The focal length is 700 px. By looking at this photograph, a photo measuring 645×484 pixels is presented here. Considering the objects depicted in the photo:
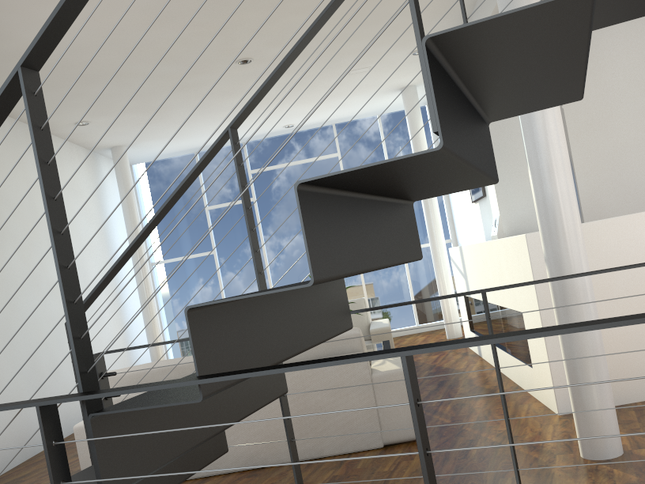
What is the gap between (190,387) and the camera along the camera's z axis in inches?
54.8

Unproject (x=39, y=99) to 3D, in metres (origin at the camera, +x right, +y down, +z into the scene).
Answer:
(-0.54, -0.27, 1.35)

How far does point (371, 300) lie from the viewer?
768 cm

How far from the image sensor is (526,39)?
118cm

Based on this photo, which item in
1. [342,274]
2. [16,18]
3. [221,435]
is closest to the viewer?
[342,274]

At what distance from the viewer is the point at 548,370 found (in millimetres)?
3235

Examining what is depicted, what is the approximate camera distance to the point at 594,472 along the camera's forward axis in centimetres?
237

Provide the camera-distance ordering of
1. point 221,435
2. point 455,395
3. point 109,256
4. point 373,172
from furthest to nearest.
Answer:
point 109,256
point 455,395
point 221,435
point 373,172

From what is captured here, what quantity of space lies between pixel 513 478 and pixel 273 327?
54.1 inches

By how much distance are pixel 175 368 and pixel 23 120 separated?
3.03 m

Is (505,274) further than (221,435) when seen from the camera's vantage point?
Yes

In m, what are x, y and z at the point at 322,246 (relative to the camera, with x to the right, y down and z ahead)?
(0.00, 0.01, 1.21)

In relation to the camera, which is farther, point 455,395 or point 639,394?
point 455,395

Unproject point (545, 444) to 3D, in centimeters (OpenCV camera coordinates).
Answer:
(89, 81, 279)

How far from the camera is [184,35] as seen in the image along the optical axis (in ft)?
14.1

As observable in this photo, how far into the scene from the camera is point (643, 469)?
232 centimetres

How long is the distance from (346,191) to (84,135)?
5300 millimetres

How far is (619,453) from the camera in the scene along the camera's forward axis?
2489 mm

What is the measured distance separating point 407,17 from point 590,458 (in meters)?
3.22

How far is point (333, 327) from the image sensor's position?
6.27 ft

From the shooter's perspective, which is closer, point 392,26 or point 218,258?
point 392,26

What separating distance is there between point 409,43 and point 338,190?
4296 millimetres

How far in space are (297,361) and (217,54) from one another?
2409 mm
